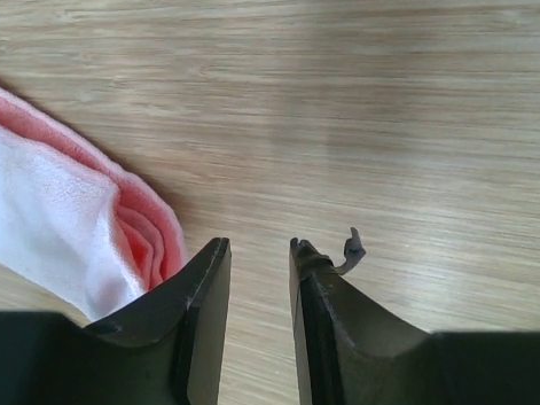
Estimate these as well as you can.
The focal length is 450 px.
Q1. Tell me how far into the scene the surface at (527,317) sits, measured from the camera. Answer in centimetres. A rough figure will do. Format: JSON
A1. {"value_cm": 18}

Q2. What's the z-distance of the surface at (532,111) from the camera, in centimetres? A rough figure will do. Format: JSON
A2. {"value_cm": 13}

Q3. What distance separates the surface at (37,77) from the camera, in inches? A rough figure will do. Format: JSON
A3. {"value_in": 8}

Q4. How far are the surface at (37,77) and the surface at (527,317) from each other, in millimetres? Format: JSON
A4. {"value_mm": 234}

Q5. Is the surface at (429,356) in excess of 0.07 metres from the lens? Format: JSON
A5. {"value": false}

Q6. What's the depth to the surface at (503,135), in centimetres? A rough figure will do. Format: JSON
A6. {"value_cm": 14}

